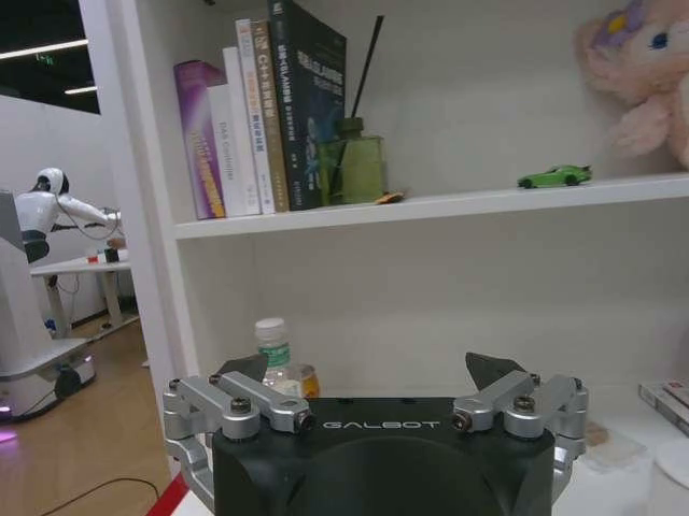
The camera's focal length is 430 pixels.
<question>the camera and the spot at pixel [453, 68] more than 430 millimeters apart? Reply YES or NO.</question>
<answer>YES</answer>
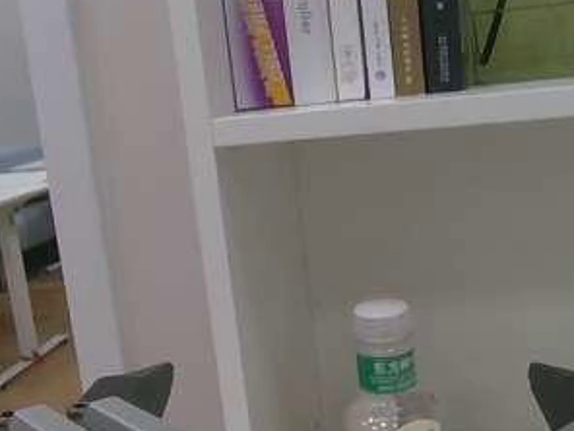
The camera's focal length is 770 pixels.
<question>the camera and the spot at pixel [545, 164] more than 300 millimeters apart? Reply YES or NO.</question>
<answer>YES</answer>
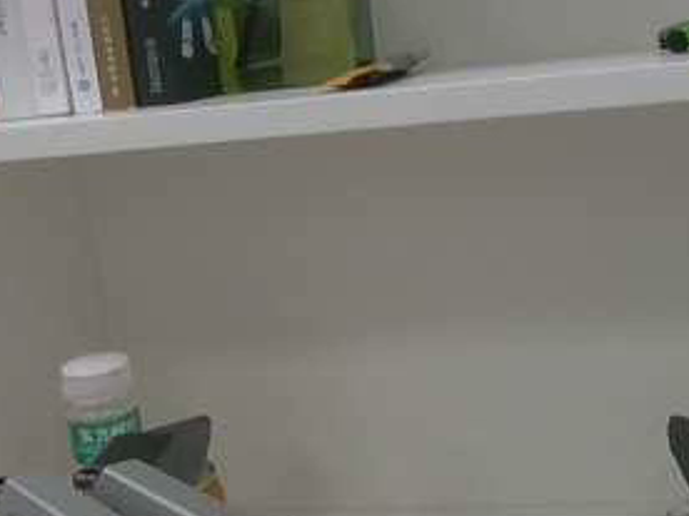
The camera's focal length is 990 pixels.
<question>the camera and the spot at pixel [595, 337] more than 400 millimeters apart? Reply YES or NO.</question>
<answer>YES</answer>
